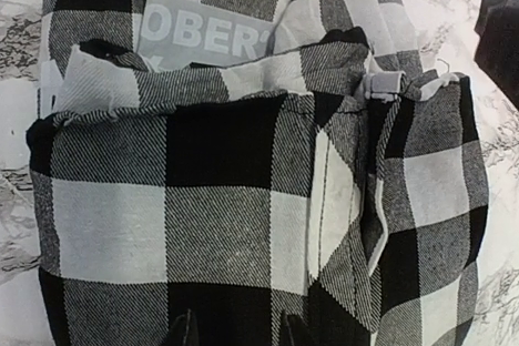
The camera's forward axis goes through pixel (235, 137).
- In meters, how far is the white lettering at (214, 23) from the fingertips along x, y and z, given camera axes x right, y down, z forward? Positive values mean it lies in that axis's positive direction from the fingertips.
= (-0.010, -0.105, 0.073)
